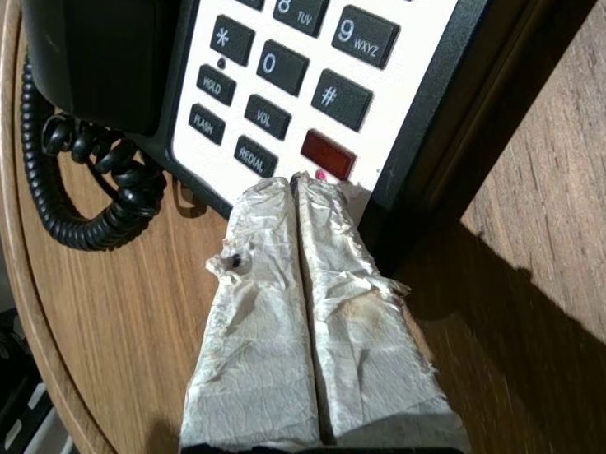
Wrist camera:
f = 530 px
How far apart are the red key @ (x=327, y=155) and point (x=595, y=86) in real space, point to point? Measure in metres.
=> 0.065 m.
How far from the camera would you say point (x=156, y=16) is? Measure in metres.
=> 0.154 m.
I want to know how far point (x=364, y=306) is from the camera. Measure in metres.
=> 0.088 m.
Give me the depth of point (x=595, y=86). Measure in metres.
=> 0.132 m.
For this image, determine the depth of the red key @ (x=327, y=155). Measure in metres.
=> 0.133 m.
